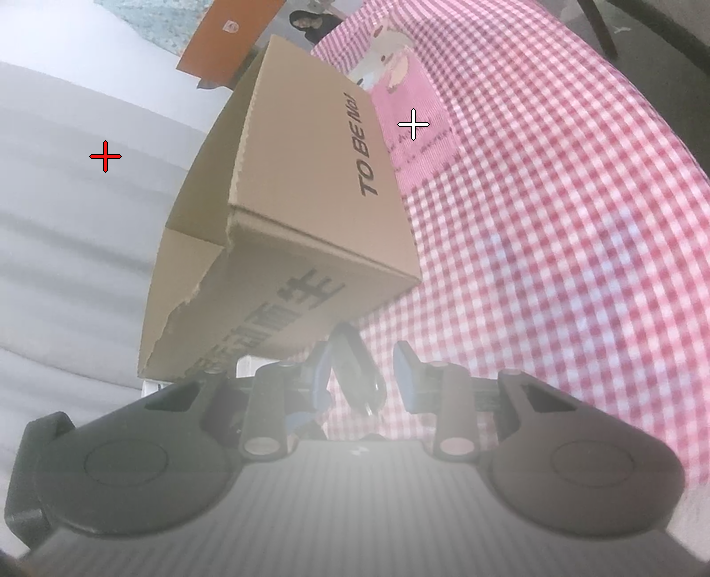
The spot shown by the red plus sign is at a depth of 118.5 cm.
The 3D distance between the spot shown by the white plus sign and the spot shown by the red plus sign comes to 167.6 cm.
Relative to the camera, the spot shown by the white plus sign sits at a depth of 20.9 cm.
